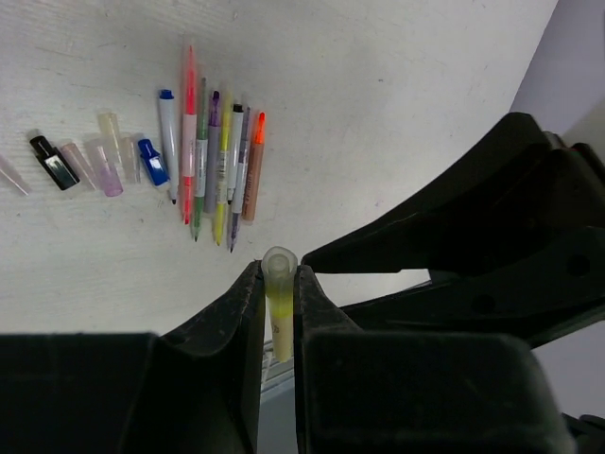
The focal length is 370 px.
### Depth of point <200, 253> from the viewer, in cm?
34.8 cm

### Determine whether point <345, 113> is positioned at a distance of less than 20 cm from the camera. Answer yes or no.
no

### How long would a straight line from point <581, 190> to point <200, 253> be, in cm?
29.0 cm

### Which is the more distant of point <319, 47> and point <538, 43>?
point <538, 43>

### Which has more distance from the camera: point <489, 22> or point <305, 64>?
point <489, 22>

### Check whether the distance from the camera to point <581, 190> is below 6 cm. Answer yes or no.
no

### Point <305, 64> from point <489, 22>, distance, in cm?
33.6 cm

